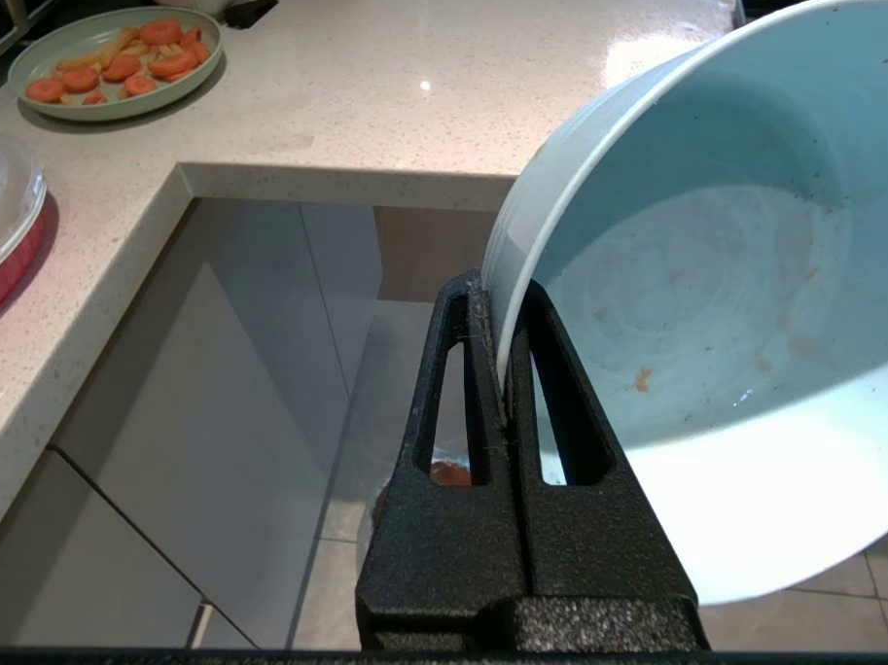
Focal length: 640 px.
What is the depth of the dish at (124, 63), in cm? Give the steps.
True span ~ 19.1 cm
Edges: (10, 84), (219, 46)
Span in pixels = sqrt((219 - 10)**2 + (84 - 46)**2) = 212 px
Depth = focal length * true span / span in pixels = 640 * 19.1 / 212 = 57.7 cm
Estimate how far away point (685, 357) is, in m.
0.213
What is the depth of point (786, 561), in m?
0.180
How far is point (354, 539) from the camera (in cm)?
113.1
